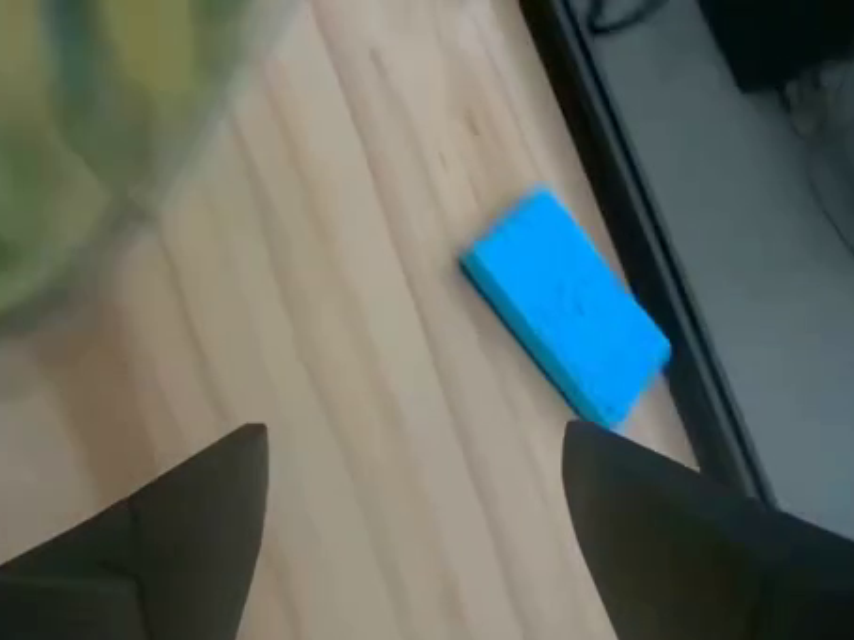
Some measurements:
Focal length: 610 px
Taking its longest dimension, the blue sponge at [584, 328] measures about 102 mm.
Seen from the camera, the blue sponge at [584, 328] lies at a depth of 277 mm.
